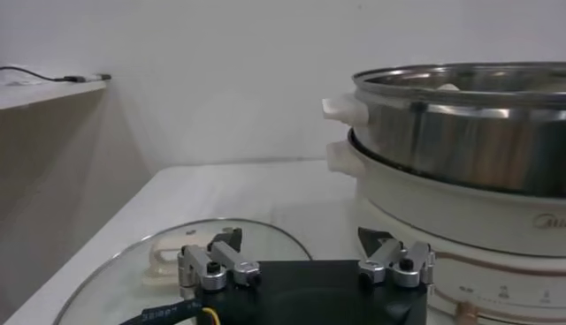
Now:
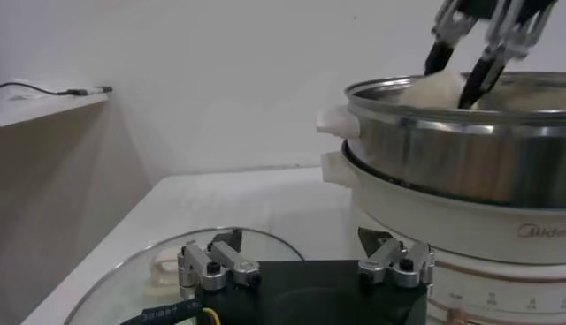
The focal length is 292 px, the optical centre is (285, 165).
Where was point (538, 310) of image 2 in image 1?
[551, 304]
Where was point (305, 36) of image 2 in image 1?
[309, 25]
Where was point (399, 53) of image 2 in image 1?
[405, 43]
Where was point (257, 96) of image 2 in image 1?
[260, 86]
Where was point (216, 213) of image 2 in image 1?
[216, 204]
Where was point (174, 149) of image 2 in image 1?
[174, 140]
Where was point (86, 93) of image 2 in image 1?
[83, 80]
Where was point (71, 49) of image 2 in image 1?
[69, 34]
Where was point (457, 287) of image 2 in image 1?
[467, 279]
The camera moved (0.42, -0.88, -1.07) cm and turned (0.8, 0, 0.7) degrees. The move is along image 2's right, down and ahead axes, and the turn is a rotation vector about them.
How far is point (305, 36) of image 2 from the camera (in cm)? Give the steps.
Match in image 1: (309, 25)
Lens distortion: small
Corrected for the turn = (309, 25) rotated by (-0.8, 0, -0.7) degrees = (307, 30)
Parallax in y = 30 - 36 = -6 px, too small to triangulate
Depth by eye ~ 60.0 cm
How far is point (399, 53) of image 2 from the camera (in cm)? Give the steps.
Match in image 1: (405, 43)
Lens distortion: small
Corrected for the turn = (405, 43) rotated by (-0.8, 0, -0.7) degrees = (403, 46)
Parallax in y = 46 - 53 = -7 px, too small to triangulate
Depth by eye ~ 60.9 cm
